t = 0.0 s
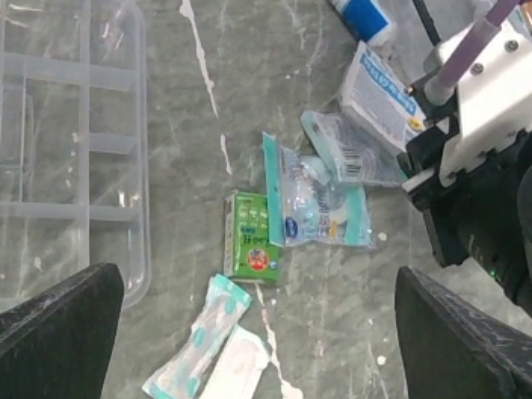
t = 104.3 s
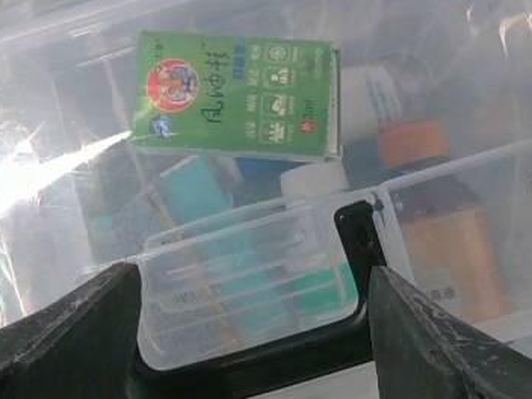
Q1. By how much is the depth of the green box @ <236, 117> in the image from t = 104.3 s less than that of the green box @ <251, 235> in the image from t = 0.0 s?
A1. 22.4 centimetres

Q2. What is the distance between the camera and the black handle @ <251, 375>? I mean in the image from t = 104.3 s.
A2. 15.2 centimetres

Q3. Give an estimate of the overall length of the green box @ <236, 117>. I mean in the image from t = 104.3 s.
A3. 5.7 centimetres

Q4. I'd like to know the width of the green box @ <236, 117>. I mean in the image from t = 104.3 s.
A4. 3.4 centimetres

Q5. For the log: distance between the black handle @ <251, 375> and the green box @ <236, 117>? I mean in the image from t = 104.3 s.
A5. 7.0 centimetres

